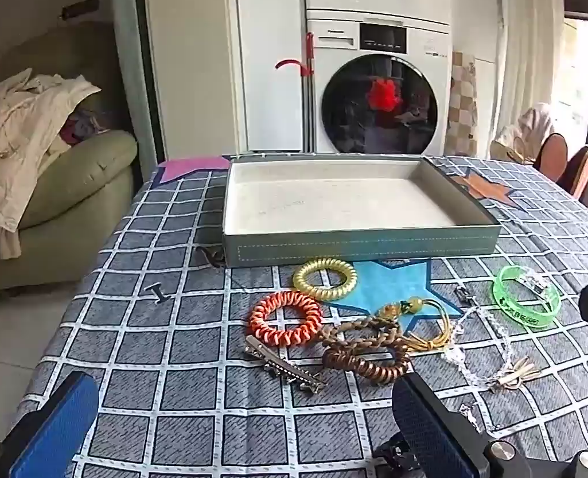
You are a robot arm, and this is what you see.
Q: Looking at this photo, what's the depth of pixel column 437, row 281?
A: 312 millimetres
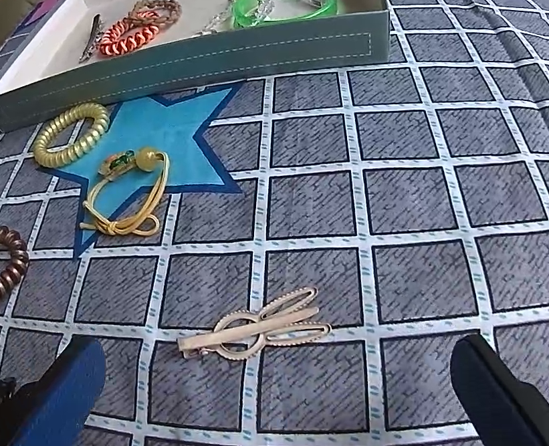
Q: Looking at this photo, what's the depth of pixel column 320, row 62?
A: 229 millimetres
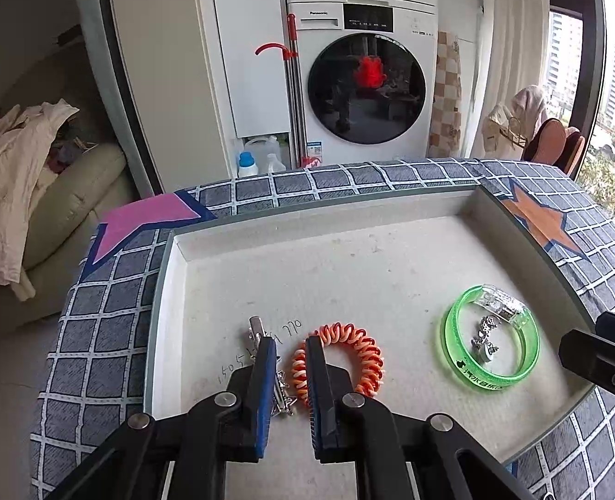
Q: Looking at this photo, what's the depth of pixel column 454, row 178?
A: 320 millimetres
